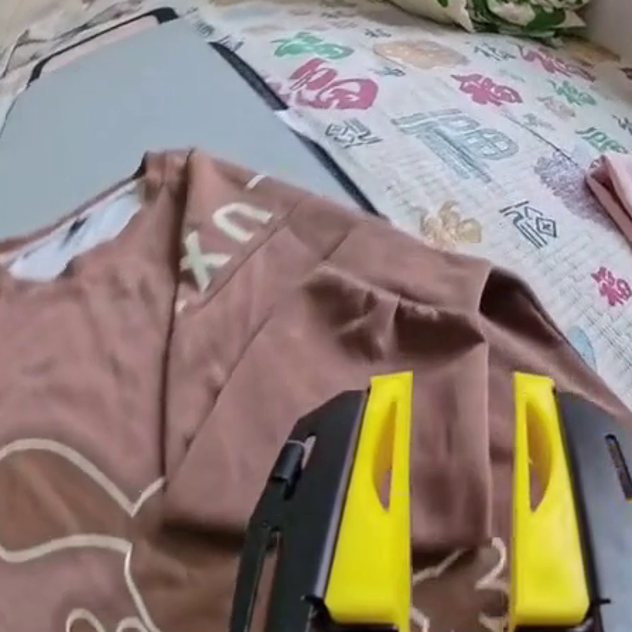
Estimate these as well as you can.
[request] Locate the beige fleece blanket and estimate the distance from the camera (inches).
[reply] I can't see the beige fleece blanket here.
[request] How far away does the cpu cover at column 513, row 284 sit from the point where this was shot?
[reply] No cpu cover in view, so I can't say.
